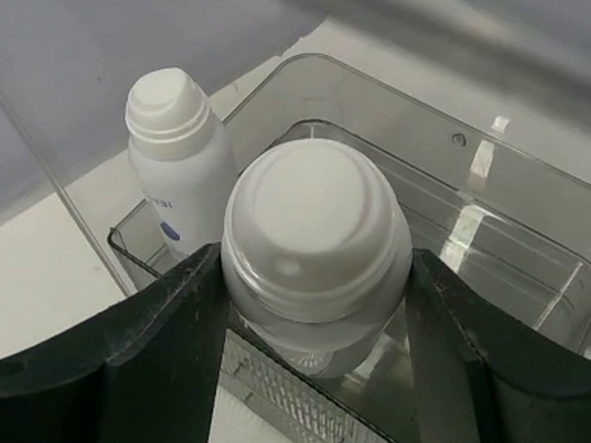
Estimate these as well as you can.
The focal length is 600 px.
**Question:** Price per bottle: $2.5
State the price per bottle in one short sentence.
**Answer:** The price per bottle is $2.5.

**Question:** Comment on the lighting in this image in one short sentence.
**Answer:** The lighting is fairly dim, with a few bright reflections on the clear plastic.

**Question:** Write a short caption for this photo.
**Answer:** Gripper holding a white bottle

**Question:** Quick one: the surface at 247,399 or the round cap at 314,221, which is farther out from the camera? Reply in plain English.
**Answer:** The surface at 247,399, I'd say.

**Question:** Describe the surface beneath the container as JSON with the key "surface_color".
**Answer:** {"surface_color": "white"}

